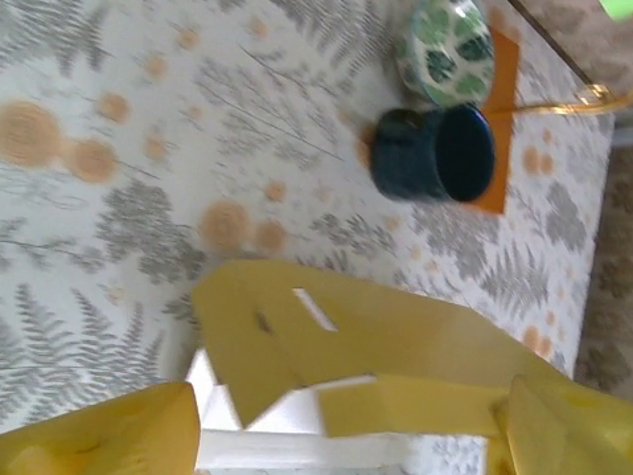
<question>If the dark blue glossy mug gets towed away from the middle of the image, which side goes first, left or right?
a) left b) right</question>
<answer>b) right</answer>
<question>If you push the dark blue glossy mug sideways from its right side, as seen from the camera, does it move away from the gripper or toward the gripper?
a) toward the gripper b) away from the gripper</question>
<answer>a) toward the gripper</answer>
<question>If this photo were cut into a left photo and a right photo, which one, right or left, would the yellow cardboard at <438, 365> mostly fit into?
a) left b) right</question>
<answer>b) right</answer>
